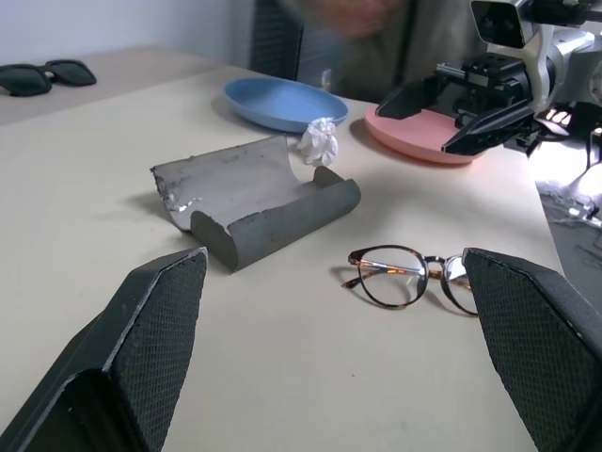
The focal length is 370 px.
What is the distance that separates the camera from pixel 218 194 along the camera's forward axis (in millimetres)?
355

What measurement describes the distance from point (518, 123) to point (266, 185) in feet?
0.770

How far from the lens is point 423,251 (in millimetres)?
332

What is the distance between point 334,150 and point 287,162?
6.8cm

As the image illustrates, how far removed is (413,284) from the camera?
29.3 cm

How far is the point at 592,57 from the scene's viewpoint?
27.9 centimetres

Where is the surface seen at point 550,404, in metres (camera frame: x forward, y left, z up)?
(0.066, -0.045, -0.032)

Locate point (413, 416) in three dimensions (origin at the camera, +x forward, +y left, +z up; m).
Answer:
(0.202, -0.062, -0.104)

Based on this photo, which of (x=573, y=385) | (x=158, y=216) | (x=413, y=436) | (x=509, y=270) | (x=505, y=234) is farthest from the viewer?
(x=505, y=234)

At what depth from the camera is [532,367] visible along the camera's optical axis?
71mm

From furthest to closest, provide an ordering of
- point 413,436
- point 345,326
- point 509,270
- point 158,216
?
1. point 158,216
2. point 345,326
3. point 413,436
4. point 509,270

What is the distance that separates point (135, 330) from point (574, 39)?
374 mm

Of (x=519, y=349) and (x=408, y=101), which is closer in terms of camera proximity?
(x=519, y=349)

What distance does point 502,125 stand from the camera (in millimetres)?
276

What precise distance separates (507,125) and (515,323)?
0.819ft

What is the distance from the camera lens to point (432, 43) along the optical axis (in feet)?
2.611

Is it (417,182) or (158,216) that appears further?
(417,182)

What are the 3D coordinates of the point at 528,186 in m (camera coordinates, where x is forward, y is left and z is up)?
(0.512, -0.317, 0.057)

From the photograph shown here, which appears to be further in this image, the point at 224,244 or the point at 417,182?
the point at 417,182

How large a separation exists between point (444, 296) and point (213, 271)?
6.96 inches

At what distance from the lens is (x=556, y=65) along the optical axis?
0.287m

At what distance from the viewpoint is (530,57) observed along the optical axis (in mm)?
276

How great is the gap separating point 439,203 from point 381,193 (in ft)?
0.224
